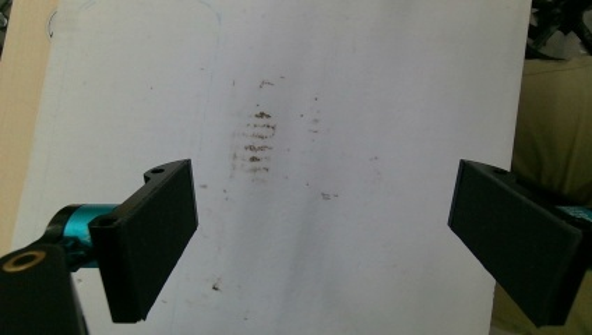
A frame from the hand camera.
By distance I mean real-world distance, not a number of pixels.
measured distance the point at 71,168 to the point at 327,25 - 31.9 centimetres
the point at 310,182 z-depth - 29.9 centimetres
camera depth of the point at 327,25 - 30.8 centimetres
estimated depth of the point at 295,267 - 29.5 centimetres
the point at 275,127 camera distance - 30.8 centimetres
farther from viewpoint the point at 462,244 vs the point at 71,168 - the point at 71,168
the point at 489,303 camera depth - 27.0 centimetres
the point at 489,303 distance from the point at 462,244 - 5.6 centimetres
